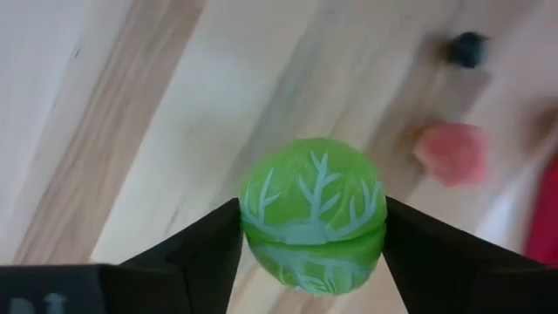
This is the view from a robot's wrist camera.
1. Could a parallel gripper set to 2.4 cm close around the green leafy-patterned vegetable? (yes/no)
no
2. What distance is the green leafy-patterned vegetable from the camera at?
8.6 cm from the camera.
